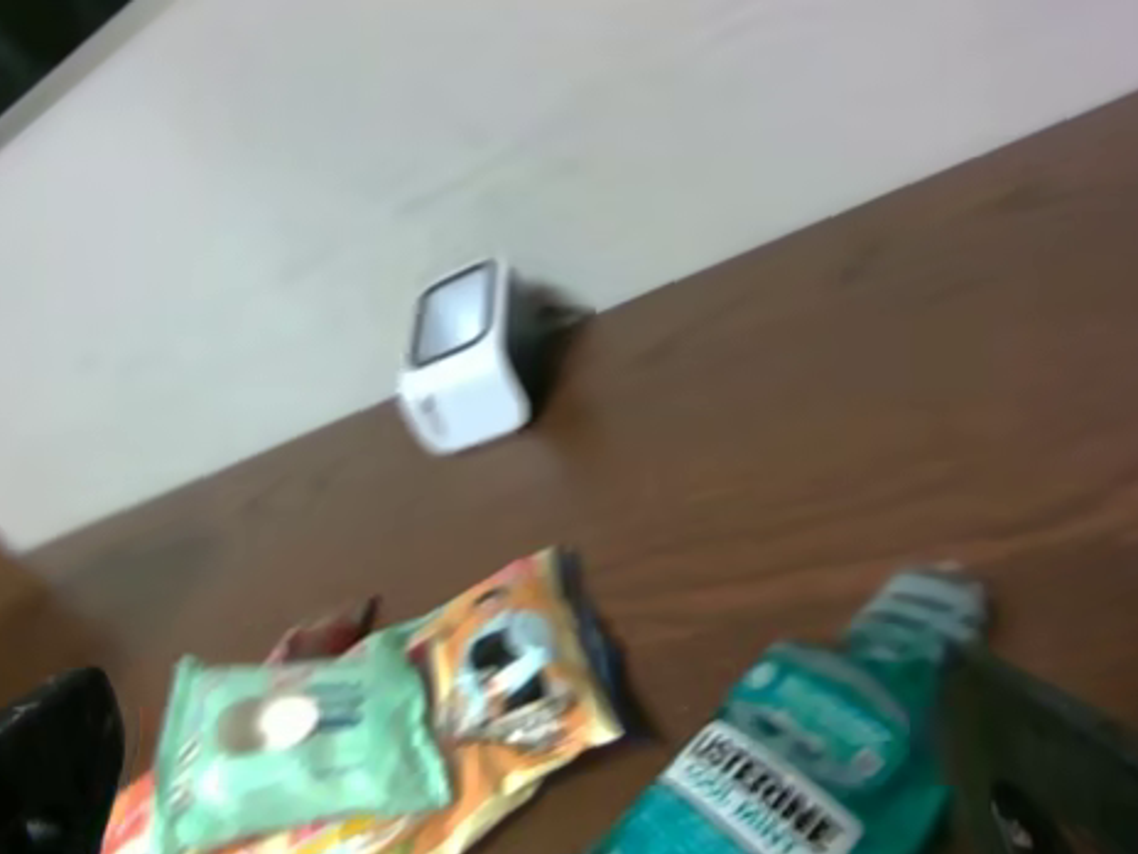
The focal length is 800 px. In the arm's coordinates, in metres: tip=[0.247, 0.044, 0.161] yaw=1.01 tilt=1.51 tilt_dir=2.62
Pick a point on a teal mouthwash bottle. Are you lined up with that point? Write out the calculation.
Teal mouthwash bottle: at (790, 761)
Spot straight below the gripper: below the image
Gap right in the image ≈ 0.010 m
Gap up in the image ≈ 0.088 m
Image right, in the arm's axes = (cos(yaw), sin(yaw)) = (cos(1.01), sin(1.01)) = (0.532, 0.847)
Image up, in the arm's axes = (-sin(yaw), cos(yaw)) = (-0.847, 0.532)
Move = gap right · image right + gap up · image up = 0.010 · (0.532, 0.847) + 0.088 · (-0.847, 0.532) = (-0.069, 0.055) m
Goal = tip + move = (0.247, 0.044) + (-0.069, 0.055) = (0.178, 0.099) m
Length of the move = √((-0.069)² + 0.055²) = 0.088 m
Lined up (within 0.02 m)? 0.088 ≥ 0.02, so no
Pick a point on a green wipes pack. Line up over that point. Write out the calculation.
Green wipes pack: at (302, 732)
Spot straight below the gripper: below the image
Gap right in the image ≈ -0.154 m
Gap up in the image ≈ 0.143 m
Image right, in the arm's axes = (cos(yaw), sin(yaw)) = (cos(1.01), sin(1.01)) = (0.532, 0.847)
Image up, in the arm's axes = (-sin(yaw), cos(yaw)) = (-0.847, 0.532)
Move = gap right · image right + gap up · image up = -0.154 · (0.532, 0.847) + 0.143 · (-0.847, 0.532) = (-0.203, -0.054) m
Goal = tip + move = (0.247, 0.044) + (-0.203, -0.054) = (0.044, -0.010) m
Length of the move = √((-0.203)² + (-0.054)²) = 0.210 m
Already lined up (within 0.02 m)? 0.210 ≥ 0.02, so no
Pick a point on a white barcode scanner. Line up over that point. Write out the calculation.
White barcode scanner: at (464, 361)
Spot straight below the gripper: below the image
Gap right in the image ≈ -0.099 m
Gap up in the image ≈ 0.422 m
Image right, in the arm's axes = (cos(yaw), sin(yaw)) = (cos(1.01), sin(1.01)) = (0.532, 0.847)
Image up, in the arm's axes = (-sin(yaw), cos(yaw)) = (-0.847, 0.532)
Move = gap right · image right + gap up · image up = -0.099 · (0.532, 0.847) + 0.422 · (-0.847, 0.532) = (-0.410, 0.141) m
Goal = tip + move = (0.247, 0.044) + (-0.410, 0.141) = (-0.163, 0.185) m
Length of the move = √((-0.410)² + 0.141²) = 0.434 m
Already lined up (within 0.02 m)? 0.434 ≥ 0.02, so no
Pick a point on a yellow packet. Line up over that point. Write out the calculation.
Yellow packet: at (516, 651)
Spot straight below the gripper: below the image
Gap right in the image ≈ -0.075 m
Gap up in the image ≈ 0.169 m
Image right, in the arm's axes = (cos(yaw), sin(yaw)) = (cos(1.01), sin(1.01)) = (0.532, 0.847)
Image up, in the arm's axes = (-sin(yaw), cos(yaw)) = (-0.847, 0.532)
Move = gap right · image right + gap up · image up = -0.075 · (0.532, 0.847) + 0.169 · (-0.847, 0.532) = (-0.183, 0.026) m
Goal = tip + move = (0.247, 0.044) + (-0.183, 0.026) = (0.064, 0.070) m
Length of the move = √((-0.183)² + 0.026²) = 0.185 m
Already lined up (within 0.02 m)? 0.185 ≥ 0.02, so no
